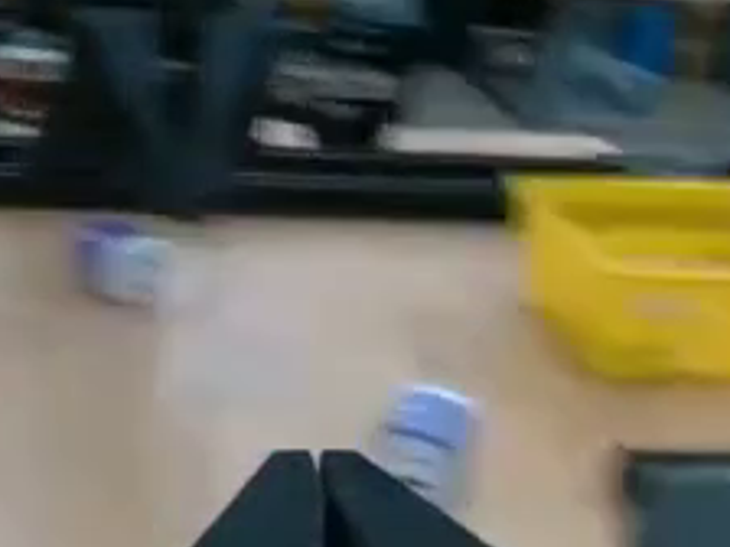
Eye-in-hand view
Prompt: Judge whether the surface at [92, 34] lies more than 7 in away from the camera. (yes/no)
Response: yes

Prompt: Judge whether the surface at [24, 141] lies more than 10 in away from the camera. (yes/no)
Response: yes

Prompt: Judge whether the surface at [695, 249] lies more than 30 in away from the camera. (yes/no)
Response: no

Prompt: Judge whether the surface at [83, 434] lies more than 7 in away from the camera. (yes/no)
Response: yes

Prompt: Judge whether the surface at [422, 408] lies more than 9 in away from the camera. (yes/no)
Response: yes

